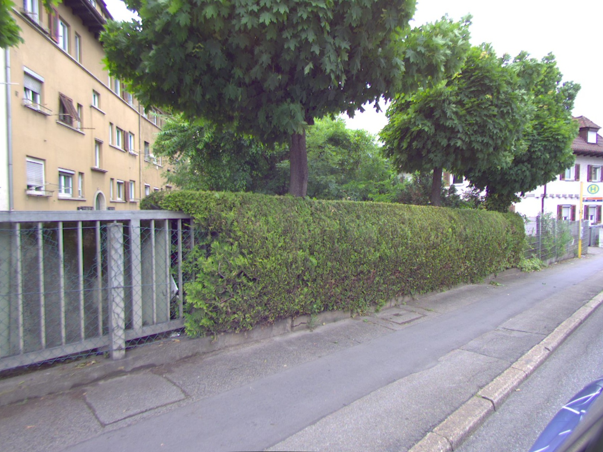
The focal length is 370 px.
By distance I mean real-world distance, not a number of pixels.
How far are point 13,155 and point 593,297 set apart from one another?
1594 centimetres

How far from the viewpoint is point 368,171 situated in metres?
13.9

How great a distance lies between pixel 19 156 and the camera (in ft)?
38.8

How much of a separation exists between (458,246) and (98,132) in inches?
690

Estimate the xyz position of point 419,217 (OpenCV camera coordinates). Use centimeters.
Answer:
(198, -15, 648)

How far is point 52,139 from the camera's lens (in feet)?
45.4

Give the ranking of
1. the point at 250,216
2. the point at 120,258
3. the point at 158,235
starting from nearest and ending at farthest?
the point at 120,258 → the point at 158,235 → the point at 250,216

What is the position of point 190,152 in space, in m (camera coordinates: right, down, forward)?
(-3.44, -2.18, 11.36)

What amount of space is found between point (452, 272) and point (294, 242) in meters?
4.50

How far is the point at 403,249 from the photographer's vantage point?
19.7 feet

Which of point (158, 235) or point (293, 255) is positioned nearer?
point (158, 235)

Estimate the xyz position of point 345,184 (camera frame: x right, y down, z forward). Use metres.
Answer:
(1.42, -1.29, 12.28)

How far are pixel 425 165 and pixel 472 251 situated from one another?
200 centimetres

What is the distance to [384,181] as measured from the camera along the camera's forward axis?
12422 mm

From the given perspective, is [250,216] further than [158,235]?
Yes

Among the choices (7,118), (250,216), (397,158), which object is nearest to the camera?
(250,216)

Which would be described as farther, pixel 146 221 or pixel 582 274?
pixel 582 274

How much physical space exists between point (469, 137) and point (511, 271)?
17.4 feet

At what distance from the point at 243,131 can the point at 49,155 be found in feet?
40.3

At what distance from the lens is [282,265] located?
4.14 m

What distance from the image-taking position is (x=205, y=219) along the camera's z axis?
11.7ft

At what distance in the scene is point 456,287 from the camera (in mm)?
7880

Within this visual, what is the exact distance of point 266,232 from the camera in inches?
156
